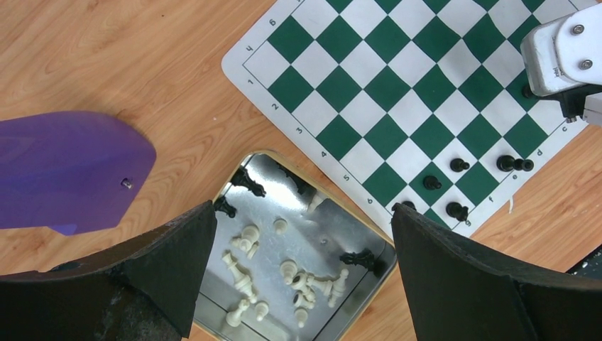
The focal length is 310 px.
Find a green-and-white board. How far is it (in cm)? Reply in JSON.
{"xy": [385, 79], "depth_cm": 33.3}
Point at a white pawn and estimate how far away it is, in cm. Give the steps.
Pixel: (233, 316)
Edges: (228, 323), (249, 302)
Size in pixels = sqrt((249 - 228)**2 + (323 - 302)**2) = 30 px
True size ~ 3.2 cm
Depth = focal length * true size / size in pixels = 310 * 3.2 / 30 = 33.1 cm
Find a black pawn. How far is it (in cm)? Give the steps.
Pixel: (456, 211)
Edges: (447, 206), (467, 216)
Size in pixels = sqrt((467 - 447)**2 + (216 - 206)**2) = 22 px
True size ~ 2.4 cm
Depth = focal length * true size / size in pixels = 310 * 2.4 / 22 = 33.8 cm
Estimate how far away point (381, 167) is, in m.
0.342
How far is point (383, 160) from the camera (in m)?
0.341
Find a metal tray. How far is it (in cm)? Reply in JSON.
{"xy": [326, 234], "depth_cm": 34.5}
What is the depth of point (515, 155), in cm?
34.0
